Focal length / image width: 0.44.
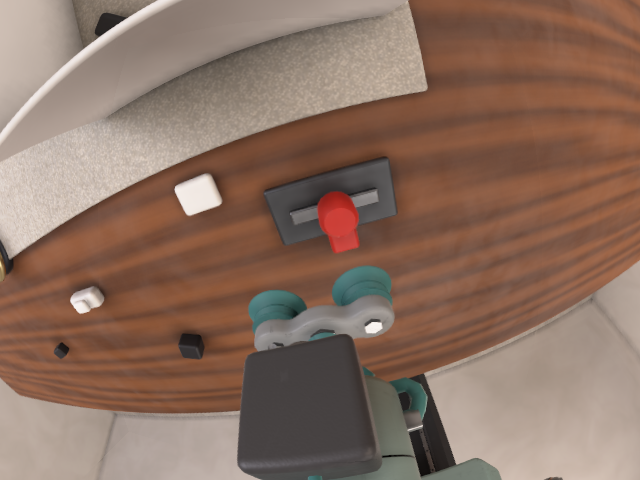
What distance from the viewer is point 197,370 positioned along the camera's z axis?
337mm

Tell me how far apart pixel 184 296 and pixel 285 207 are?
14.9cm

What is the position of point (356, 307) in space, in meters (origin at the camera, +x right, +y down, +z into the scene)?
(0.017, 0.031, 0.127)

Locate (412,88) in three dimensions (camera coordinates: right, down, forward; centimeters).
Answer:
(6.6, -10.8, 17.4)

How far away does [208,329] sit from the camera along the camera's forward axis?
0.962 feet

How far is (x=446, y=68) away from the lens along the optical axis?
173 millimetres

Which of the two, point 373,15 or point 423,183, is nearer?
point 373,15

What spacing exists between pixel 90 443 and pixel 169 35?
3.208 m

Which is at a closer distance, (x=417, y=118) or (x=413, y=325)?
(x=417, y=118)

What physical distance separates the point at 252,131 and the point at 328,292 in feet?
0.549

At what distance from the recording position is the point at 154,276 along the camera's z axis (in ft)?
0.816

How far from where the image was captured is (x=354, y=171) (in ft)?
0.674

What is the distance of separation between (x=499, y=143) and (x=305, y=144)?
17.2 cm

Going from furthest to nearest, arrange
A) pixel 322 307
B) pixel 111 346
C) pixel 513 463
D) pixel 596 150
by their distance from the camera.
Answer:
pixel 513 463
pixel 111 346
pixel 596 150
pixel 322 307

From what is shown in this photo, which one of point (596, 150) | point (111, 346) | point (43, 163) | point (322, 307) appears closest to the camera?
point (322, 307)

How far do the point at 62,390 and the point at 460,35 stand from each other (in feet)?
2.977

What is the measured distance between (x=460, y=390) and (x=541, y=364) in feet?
2.244

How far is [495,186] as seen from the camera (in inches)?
9.05

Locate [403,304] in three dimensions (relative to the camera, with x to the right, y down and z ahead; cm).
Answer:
(9.2, 7.1, 29.7)

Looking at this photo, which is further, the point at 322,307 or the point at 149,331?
the point at 149,331

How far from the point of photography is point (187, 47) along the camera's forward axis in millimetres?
97

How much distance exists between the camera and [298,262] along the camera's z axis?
10.01 inches

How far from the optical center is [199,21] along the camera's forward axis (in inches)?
2.80
